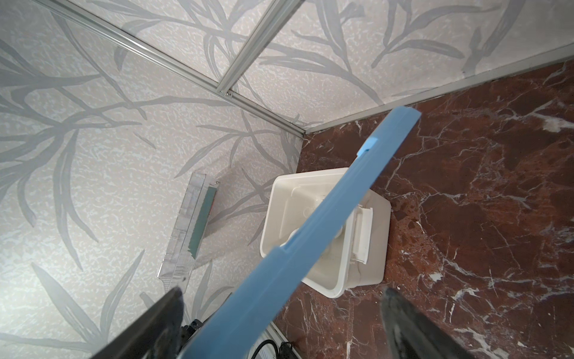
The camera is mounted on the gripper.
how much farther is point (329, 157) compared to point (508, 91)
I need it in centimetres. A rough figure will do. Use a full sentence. Behind point (508, 91), at a greater camera distance, sits point (329, 157), by 36 cm.
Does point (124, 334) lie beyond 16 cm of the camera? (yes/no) no
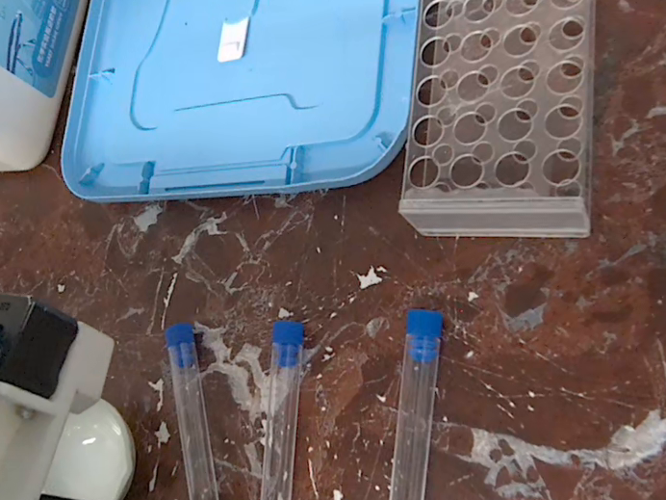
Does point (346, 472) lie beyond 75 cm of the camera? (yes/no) no
